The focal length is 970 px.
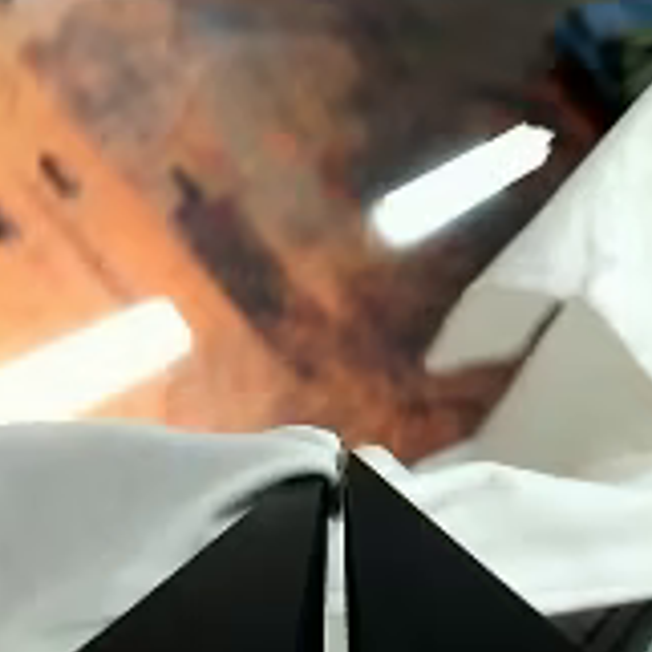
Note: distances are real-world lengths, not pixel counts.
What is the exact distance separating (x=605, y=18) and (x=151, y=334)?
609mm

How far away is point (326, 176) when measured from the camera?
72.9 centimetres

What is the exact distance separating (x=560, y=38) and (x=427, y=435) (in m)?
0.485

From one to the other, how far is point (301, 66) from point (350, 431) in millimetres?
310

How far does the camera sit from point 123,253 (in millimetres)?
613

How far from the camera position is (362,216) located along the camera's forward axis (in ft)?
2.372

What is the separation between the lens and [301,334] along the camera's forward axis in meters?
0.647

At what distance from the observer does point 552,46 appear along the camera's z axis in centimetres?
94.7

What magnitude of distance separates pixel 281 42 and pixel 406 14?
15.4cm

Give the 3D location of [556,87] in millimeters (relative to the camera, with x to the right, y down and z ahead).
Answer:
(218, -226, 919)

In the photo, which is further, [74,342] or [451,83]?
[451,83]

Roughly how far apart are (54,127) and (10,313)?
139 mm

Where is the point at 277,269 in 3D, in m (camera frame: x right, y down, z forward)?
(-0.033, -0.039, 0.661)

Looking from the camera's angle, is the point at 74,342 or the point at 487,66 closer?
the point at 74,342

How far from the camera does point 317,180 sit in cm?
72.5

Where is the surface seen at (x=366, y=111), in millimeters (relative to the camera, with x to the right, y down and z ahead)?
(32, -172, 780)

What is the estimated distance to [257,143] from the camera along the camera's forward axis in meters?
0.712

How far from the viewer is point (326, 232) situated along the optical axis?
69.8cm

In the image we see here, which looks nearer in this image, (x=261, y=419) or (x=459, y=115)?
(x=261, y=419)

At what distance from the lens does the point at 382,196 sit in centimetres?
74.3

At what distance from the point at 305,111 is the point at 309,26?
3.23 inches
